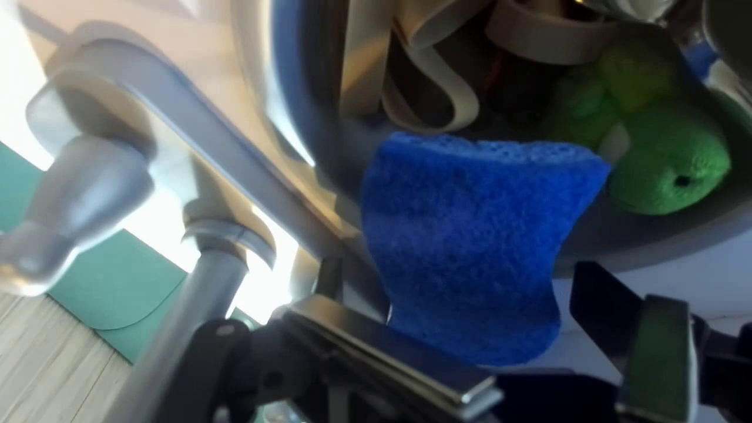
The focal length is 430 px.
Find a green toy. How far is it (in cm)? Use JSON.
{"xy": [623, 113], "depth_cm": 12.9}
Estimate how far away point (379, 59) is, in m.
0.129
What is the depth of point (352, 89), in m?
0.139
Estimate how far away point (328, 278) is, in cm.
14.4
